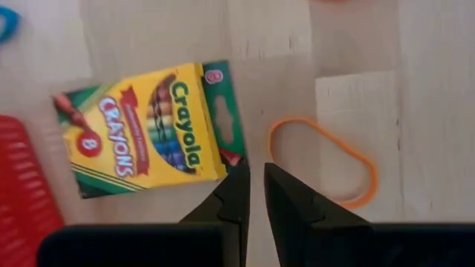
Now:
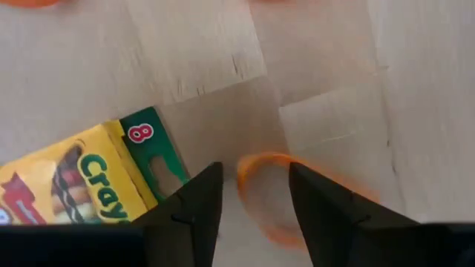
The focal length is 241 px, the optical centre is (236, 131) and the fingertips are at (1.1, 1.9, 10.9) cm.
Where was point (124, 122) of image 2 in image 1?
[204, 66]
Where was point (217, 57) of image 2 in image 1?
[279, 34]
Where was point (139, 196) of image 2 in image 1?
[204, 119]
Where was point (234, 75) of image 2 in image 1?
[288, 48]
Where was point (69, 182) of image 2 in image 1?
[161, 97]
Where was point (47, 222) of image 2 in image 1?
[141, 124]
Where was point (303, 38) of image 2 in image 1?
[345, 30]
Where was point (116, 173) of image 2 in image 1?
[192, 98]
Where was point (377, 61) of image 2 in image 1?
[400, 55]
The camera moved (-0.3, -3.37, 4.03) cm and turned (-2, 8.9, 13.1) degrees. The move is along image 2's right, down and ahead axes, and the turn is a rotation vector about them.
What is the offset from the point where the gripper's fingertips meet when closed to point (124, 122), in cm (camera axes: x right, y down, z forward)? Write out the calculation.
Match in image 1: (204, 66)
Lens distortion: small
Without the rotation = (204, 66) rotated by (2, -8.9, -13.1) degrees = (149, 68)
Parallax in y = 68 - 122 = -54 px
Pixels from centre = 68 - 131 = -63 px
Depth = (focal length × move down - pixels from centre × move ahead) / parallax = (241 × (-3.37) - (-63) × 4.03) / (-54) = (-812.17 - (-253.89)) / (-54) = -558.28 / (-54) = 10.3 cm
Right of the camera = (x - centre x) × depth / focal length = (124 - 236) × 10.3 / 241 = -4.8 cm
Down from the camera = (y - centre y) × depth / focal length = (122 - 131) × 10.3 / 241 = -0.4 cm
From the fingertips = (right, down, depth) - fingertips = (-4.8, -0.4, 10.3) - (1.1, 1.9, 10.9) = (-5.9, -2.3, -0.6) cm
Between the fingers? no
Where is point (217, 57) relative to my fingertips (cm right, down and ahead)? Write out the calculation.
Match in image 1: (279, 34)
Lens distortion: small
Without the rotation = (279, 34) rotated by (2, -8.9, -13.1) degrees = (218, 22)
Parallax in y = 22 - 57 = -35 px
Pixels from centre = 22 - 131 = -109 px
Depth = (focal length × move down - pixels from centre × move ahead) / parallax = (241 × (-3.37) - (-109) × 4.03) / (-35) = (-812.17 - (-439.27)) / (-35) = -372.9 / (-35) = 10.7 cm
Right of the camera = (x - centre x) × depth / focal length = (217 - 236) × 10.7 / 241 = -0.8 cm
Down from the camera = (y - centre y) × depth / focal length = (57 - 131) × 10.7 / 241 = -3.3 cm
From the fingertips = (right, down, depth) - fingertips = (-0.8, -3.3, 10.7) - (1.1, 1.9, 10.9) = (-1.9, -5.2, -0.2) cm
Between the fingers? no
